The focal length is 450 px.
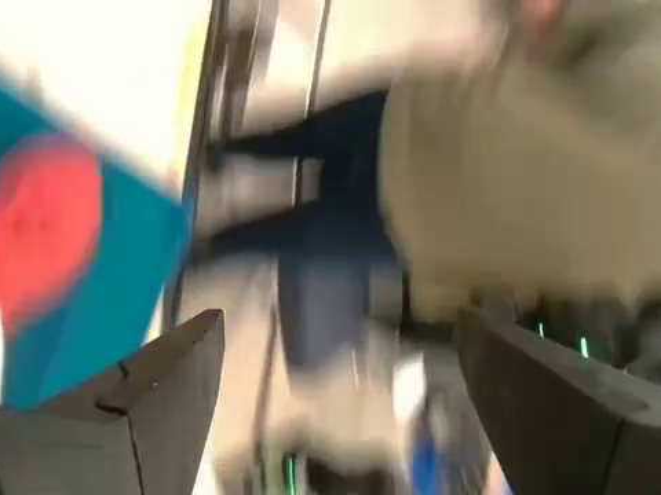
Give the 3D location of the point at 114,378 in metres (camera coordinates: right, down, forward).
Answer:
(-0.033, 0.020, 0.067)

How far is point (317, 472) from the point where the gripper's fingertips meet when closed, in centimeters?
51.5

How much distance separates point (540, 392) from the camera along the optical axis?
3.05 inches

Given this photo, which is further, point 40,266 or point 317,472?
point 317,472

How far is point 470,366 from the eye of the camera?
3.95 inches

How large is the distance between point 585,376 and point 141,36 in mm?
375

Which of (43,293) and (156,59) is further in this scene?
(156,59)

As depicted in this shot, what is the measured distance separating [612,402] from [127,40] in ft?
1.220

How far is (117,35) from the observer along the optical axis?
12.61 inches

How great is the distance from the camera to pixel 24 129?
261mm

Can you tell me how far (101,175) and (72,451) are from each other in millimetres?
286

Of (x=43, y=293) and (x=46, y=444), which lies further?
(x=43, y=293)

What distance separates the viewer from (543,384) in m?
0.077

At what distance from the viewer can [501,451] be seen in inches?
3.51

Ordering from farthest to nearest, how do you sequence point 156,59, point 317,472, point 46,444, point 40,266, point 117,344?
point 317,472 > point 156,59 > point 117,344 > point 40,266 > point 46,444

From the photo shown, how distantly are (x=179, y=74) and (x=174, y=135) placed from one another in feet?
0.171

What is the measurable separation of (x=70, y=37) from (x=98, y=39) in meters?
0.022

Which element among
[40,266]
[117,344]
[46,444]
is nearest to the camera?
[46,444]

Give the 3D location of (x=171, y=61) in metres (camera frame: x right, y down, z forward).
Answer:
(-0.134, -0.157, 0.367)

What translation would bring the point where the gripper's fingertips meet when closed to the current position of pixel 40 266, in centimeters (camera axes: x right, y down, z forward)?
(-18.2, -0.9, 15.3)

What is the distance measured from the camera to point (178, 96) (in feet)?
1.240

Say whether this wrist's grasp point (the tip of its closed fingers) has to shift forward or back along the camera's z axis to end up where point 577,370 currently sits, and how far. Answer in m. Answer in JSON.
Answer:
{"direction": "back", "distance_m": 0.035}

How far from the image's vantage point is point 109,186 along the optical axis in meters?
0.297

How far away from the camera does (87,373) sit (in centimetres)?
29.0

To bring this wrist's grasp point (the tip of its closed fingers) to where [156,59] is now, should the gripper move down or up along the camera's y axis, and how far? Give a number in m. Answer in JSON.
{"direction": "up", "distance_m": 0.173}

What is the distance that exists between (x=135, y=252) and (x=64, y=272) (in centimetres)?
4.8

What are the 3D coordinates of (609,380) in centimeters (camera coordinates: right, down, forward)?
(4.3, 2.1, 7.1)
